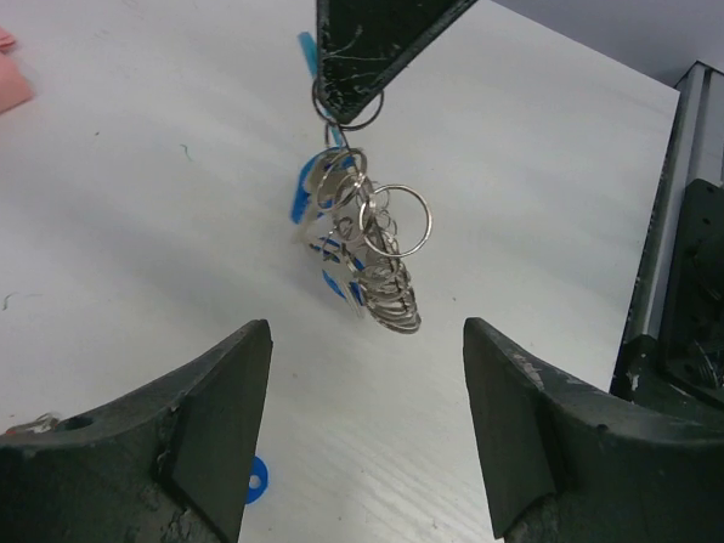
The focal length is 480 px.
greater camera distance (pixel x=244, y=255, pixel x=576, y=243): Pixel x=576, y=243.
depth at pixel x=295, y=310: 268 mm.
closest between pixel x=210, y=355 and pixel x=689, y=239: Pixel x=210, y=355.
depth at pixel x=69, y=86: 327 mm.
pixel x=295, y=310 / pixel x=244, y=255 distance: 46 mm.
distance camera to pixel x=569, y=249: 328 mm.
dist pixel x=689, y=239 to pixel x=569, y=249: 94 mm.
